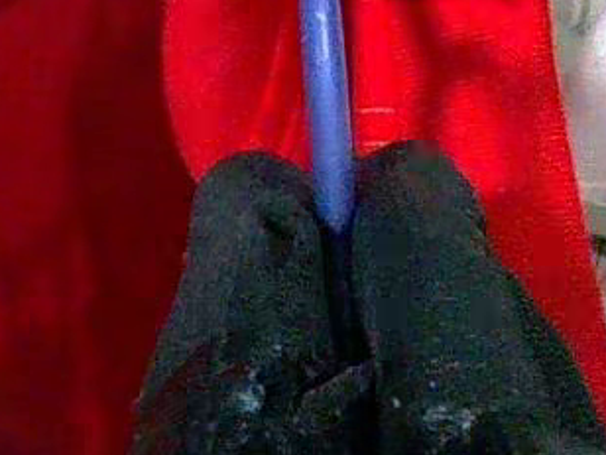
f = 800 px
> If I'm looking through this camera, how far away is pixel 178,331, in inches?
2.6
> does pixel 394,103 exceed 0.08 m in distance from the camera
Yes
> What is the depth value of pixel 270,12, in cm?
12.2
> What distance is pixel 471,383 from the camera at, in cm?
6.1
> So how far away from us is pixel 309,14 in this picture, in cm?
9.2
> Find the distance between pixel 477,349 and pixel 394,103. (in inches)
2.8
